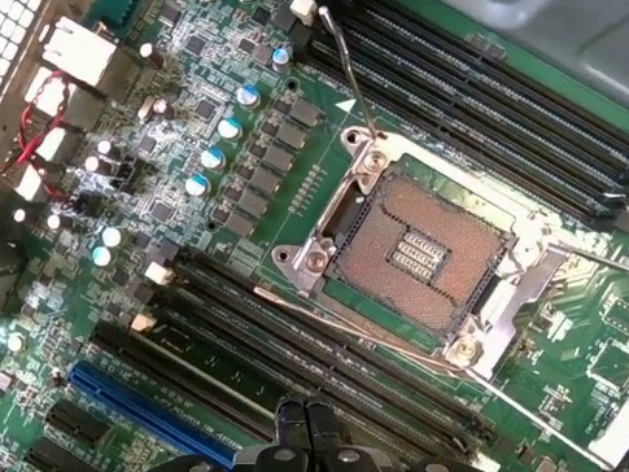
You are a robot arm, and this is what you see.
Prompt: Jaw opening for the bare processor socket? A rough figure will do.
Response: approximately 6 cm

